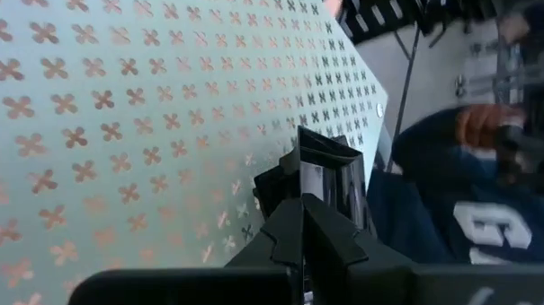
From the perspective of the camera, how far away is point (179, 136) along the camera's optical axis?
12.1 centimetres

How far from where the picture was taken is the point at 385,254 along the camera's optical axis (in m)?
0.063

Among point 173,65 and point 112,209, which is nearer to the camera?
point 112,209

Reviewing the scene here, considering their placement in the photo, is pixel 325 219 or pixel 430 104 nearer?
pixel 325 219

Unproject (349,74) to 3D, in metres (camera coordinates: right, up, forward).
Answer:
(0.057, 0.057, 0.215)

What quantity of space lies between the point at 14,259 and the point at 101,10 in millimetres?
86

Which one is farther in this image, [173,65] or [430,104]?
[430,104]

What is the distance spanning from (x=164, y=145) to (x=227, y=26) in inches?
2.70

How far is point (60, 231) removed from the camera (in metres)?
0.090

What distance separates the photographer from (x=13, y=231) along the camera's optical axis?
8.3 centimetres

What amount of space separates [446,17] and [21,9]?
31.50 inches

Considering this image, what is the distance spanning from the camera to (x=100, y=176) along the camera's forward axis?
0.100 metres

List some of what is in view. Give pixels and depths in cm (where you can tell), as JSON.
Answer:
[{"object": "mini plate", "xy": [326, 171]}, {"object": "dark blue garment", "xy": [439, 204], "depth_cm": 54.5}]

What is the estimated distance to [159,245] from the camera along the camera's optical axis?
11.1 centimetres

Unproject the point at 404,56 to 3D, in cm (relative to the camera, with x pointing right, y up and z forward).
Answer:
(131.5, 96.3, 289.0)

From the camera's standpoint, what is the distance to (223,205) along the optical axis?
0.133 m

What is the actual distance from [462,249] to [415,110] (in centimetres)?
274.1

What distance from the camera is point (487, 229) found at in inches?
20.18
